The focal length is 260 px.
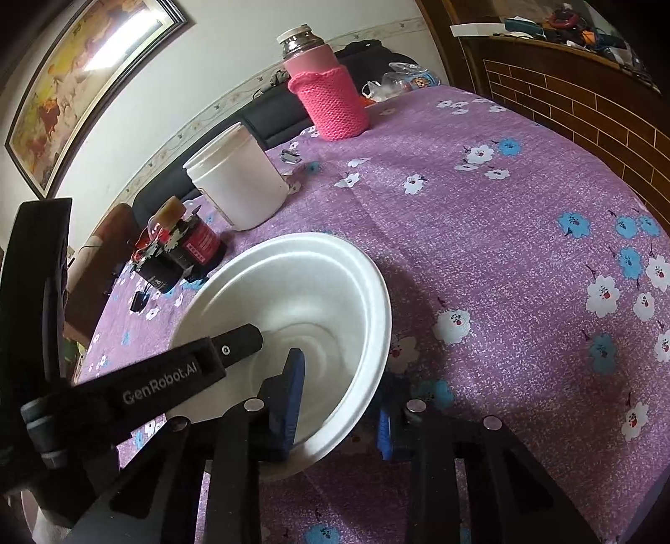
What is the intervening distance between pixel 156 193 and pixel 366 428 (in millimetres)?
1643

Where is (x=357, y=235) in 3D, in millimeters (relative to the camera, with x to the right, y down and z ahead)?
(20, -39, 188)

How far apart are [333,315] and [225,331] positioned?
0.069 meters

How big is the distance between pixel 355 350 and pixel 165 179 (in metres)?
1.587

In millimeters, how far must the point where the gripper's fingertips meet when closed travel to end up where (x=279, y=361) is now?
35

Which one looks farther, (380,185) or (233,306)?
(380,185)

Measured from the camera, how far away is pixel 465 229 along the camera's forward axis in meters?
0.146

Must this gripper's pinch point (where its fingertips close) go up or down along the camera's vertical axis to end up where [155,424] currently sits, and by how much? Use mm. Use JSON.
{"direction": "down", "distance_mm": 87}

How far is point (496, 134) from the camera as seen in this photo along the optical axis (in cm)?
18.0

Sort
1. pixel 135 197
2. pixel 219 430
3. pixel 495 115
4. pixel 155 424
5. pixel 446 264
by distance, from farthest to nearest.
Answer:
pixel 135 197 → pixel 495 115 → pixel 155 424 → pixel 446 264 → pixel 219 430

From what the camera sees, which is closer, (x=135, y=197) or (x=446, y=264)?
(x=446, y=264)

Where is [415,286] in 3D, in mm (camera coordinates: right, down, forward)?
(49, -1, 142)

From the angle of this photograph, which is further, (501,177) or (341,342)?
(501,177)

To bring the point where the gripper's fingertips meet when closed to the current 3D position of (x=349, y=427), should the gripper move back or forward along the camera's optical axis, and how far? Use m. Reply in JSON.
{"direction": "back", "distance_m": 0.058}

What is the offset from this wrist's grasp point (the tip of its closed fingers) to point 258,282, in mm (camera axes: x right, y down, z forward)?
(-45, -40, 22)

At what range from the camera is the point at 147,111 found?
3.215 feet

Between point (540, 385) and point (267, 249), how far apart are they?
0.536 feet

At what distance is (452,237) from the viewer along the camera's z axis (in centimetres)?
14.8

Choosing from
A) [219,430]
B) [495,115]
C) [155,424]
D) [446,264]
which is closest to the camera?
[219,430]

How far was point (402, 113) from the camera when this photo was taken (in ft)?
0.993

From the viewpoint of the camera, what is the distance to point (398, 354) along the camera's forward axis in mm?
126

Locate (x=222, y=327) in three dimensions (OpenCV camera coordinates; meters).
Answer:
(-0.066, 0.024, 0.146)

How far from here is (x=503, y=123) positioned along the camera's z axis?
18.4cm

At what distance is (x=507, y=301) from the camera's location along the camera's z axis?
111 millimetres

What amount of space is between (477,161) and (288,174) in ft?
0.786

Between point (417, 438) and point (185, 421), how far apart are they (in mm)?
72

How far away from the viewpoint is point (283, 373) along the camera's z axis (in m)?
0.096
